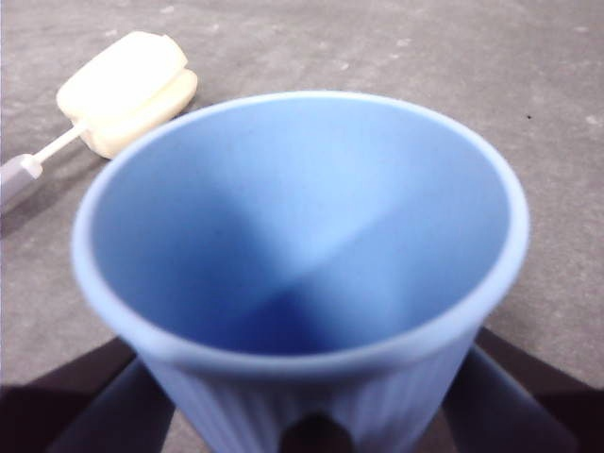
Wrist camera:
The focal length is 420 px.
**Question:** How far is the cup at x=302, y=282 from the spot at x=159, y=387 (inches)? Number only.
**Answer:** 2.0

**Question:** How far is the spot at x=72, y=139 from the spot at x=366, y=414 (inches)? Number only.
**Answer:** 9.8

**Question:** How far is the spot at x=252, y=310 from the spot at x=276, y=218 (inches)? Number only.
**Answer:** 1.3

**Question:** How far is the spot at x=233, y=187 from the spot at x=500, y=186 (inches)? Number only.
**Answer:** 2.6

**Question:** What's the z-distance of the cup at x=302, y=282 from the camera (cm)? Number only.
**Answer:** 13.5

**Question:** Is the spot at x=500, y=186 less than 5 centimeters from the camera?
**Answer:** No

